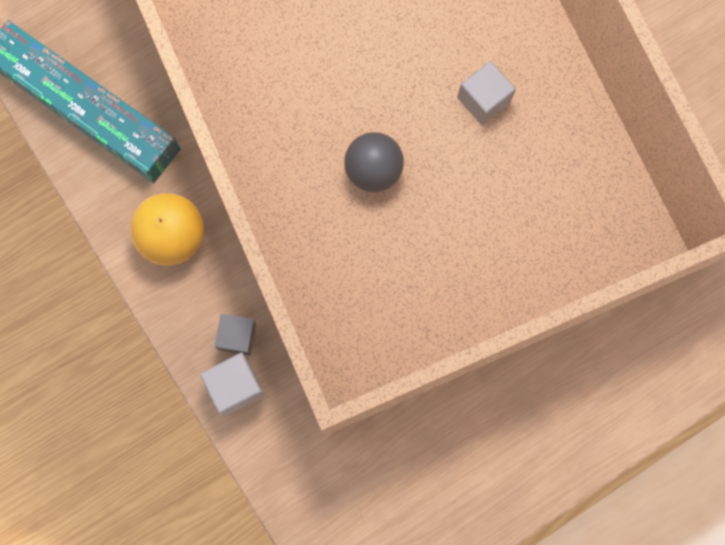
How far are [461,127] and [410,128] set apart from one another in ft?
0.166

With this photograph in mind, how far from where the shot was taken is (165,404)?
1743 millimetres

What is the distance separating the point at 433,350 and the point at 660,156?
277 mm

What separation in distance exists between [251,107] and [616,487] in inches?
41.80

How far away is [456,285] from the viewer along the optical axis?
95.1cm

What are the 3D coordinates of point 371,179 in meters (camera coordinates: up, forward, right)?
(0.086, 0.923, 0.008)

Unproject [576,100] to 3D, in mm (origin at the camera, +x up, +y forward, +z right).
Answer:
(169, 989, 211)

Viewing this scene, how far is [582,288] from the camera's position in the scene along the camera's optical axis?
3.122ft

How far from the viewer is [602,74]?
98.3 centimetres

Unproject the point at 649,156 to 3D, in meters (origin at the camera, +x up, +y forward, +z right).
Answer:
(0.110, 0.955, 0.273)

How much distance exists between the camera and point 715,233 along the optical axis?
89.0cm

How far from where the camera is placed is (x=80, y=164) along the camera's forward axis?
0.974 metres

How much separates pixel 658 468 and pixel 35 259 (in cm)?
114.3

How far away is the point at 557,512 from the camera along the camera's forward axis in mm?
913

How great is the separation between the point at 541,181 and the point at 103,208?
0.425 meters

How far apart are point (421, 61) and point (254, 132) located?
18.0 centimetres

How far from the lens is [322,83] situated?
38.98 inches

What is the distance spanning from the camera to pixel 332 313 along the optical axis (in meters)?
0.945
